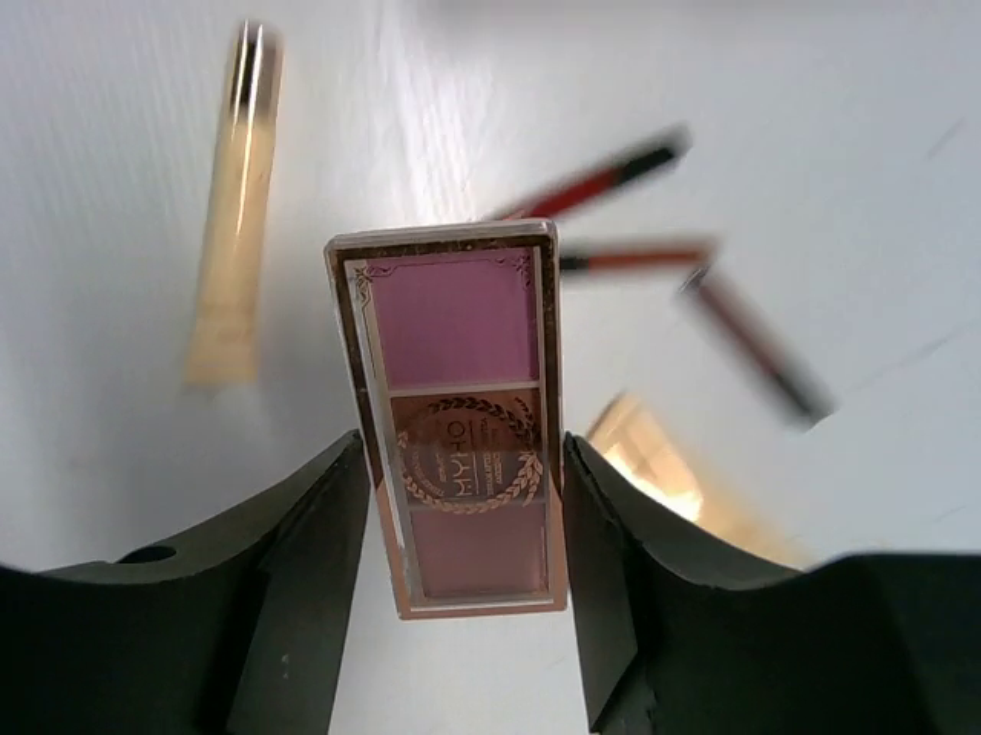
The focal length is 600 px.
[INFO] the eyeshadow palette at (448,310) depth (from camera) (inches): 5.1
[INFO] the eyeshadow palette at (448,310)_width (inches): 1.8
